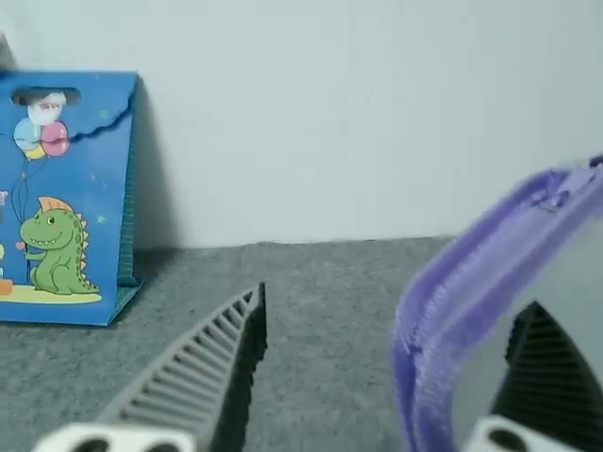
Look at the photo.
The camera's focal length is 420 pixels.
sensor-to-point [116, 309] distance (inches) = 16
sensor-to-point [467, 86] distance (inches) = 17
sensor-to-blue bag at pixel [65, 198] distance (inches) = 16
